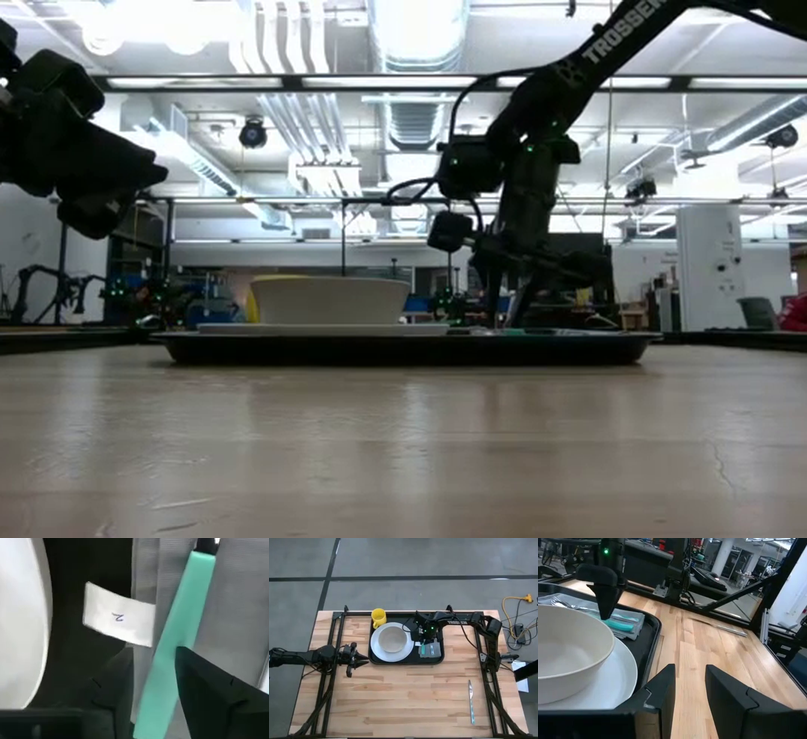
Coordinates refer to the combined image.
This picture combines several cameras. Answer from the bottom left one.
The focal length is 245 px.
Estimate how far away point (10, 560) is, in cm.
12.6
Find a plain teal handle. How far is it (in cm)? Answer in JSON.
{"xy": [171, 641], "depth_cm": 11.5}
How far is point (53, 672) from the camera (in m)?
0.166
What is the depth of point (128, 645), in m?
0.132
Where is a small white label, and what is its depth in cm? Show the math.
Pixel: (120, 625)
Opposite edges: (84, 603), (152, 627)
Apparent span = sqrt((152 - 84)^2 + (627 - 603)^2) = 72 px
True span ≈ 3.6 cm
Distance = focal length * true span / apparent span = 245 * 3.6 / 72 = 12.2 cm
